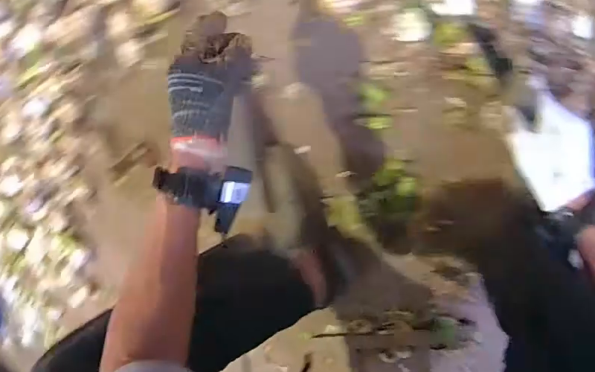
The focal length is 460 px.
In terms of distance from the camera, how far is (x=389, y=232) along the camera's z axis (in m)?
0.668

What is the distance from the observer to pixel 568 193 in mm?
377

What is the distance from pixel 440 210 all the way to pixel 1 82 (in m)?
0.851

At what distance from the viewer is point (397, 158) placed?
61.1 centimetres

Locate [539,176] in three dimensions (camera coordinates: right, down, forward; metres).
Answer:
(0.227, -0.003, 0.387)

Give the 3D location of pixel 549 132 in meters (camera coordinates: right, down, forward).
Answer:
(0.235, -0.044, 0.379)

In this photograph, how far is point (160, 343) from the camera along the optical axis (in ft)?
1.333

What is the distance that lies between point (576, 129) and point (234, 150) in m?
0.444

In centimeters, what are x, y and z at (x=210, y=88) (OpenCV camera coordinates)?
(-8.6, -9.5, 43.6)

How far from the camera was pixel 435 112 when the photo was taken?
56.2 cm

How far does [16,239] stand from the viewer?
104.5cm

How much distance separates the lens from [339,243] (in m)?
0.714

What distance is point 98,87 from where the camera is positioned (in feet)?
2.478

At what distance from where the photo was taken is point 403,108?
0.578 meters
